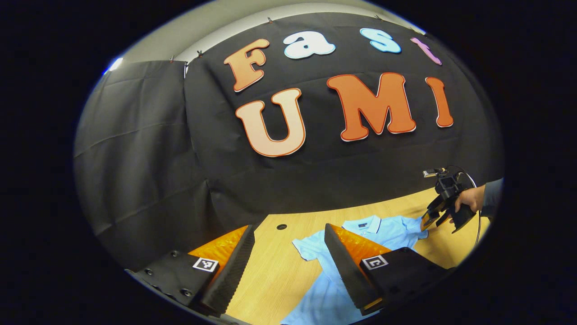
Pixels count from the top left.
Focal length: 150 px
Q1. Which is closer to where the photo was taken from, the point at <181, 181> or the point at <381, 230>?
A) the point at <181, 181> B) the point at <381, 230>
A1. B

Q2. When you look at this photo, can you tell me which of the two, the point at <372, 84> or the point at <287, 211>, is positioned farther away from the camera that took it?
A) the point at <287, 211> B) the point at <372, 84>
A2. A

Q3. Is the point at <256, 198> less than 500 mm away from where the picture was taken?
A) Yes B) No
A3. B

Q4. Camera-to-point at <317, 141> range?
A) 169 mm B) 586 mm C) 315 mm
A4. B

